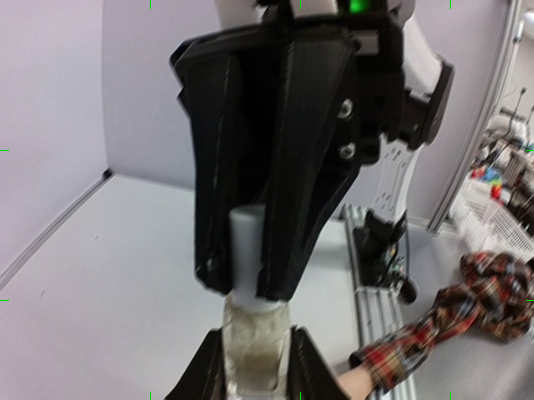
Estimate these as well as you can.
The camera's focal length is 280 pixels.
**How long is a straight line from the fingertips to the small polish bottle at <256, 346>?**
Approx. 1.8 cm.

